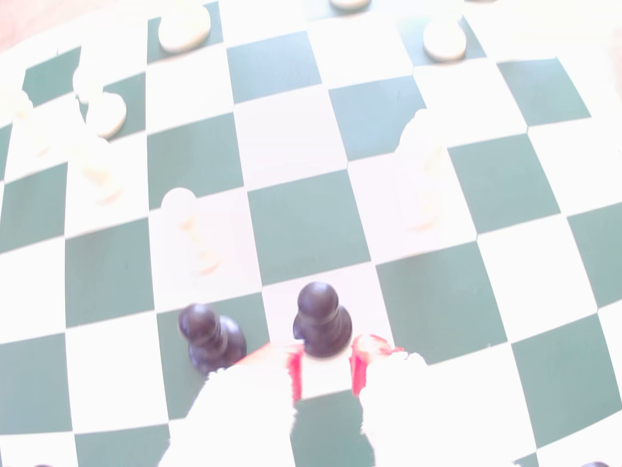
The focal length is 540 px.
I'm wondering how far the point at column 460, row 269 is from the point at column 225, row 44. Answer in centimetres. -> About 14.1 cm.
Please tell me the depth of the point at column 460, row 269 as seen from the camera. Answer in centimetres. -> Maybe 17.2 cm.
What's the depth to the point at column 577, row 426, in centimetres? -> The point at column 577, row 426 sits about 14.4 cm away.
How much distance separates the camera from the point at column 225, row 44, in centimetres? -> Roughly 22.4 cm.
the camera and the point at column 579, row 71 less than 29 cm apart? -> Yep.
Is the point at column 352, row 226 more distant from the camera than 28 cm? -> Nope.
